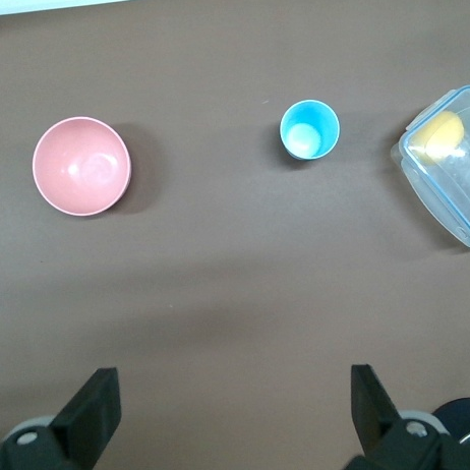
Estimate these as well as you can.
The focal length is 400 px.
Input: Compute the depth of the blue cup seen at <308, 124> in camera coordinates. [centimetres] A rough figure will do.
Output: 58 centimetres.
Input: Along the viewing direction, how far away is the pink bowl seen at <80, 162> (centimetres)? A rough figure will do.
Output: 57 centimetres.
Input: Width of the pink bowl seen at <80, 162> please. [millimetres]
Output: 130 millimetres.
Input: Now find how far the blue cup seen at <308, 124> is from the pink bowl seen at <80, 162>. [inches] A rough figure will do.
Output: 13 inches.
